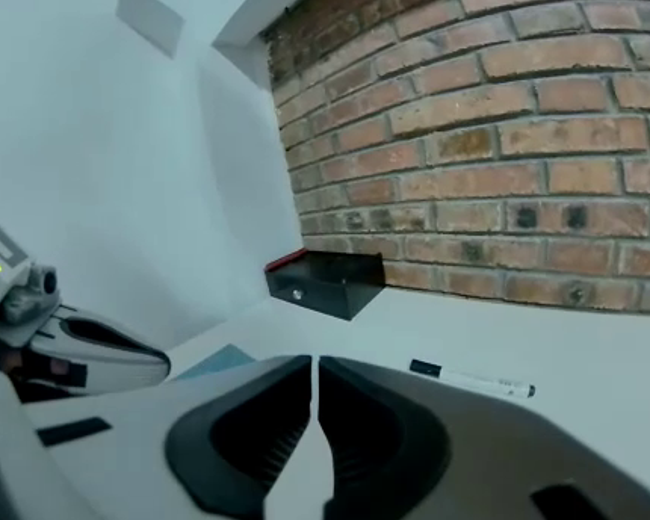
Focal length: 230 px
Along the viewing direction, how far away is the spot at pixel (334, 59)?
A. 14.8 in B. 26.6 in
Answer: A.
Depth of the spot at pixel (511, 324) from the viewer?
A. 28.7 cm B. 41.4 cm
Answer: A.
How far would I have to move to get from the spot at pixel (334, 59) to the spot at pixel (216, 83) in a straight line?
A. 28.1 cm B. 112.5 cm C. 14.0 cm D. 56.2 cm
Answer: A.
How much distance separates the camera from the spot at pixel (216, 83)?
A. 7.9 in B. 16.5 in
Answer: B.
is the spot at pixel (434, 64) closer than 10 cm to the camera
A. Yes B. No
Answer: B.
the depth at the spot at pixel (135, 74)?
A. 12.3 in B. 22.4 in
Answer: A.
